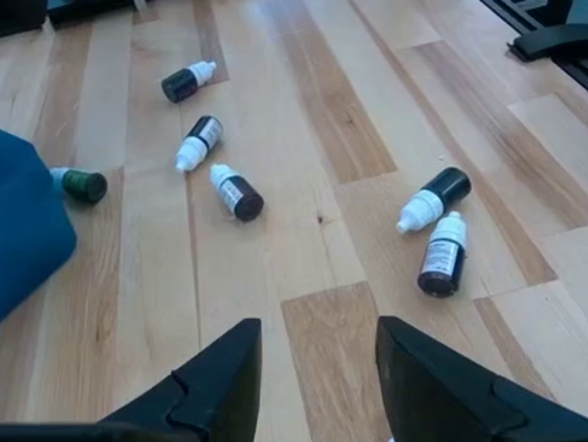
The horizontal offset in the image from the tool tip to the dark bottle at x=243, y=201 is 31 millimeters left.
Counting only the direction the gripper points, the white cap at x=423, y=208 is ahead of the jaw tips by 139 millimeters.
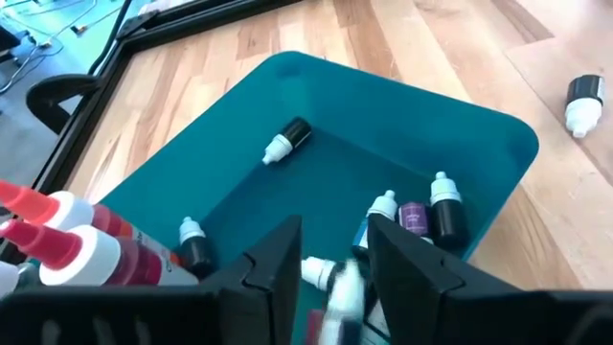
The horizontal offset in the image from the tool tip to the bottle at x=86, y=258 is 101 millimeters left.
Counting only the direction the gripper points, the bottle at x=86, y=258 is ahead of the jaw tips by 10 millimeters.
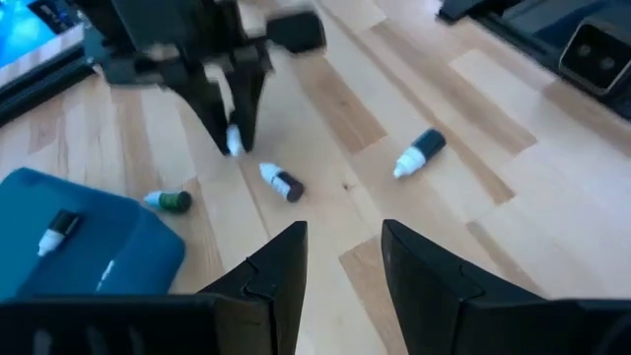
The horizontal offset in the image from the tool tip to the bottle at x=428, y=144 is 75 millimeters right.
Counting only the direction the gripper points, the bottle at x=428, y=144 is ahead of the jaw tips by 145 millimeters.
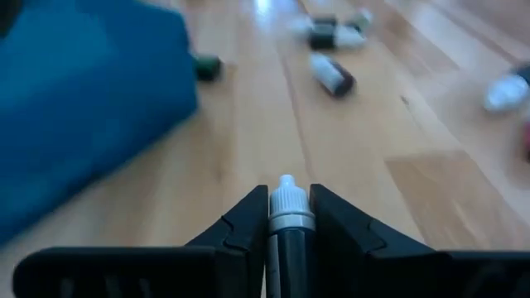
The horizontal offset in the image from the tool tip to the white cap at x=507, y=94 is 131 millimeters right.
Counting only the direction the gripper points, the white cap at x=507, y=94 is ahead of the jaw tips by 63 millimeters.
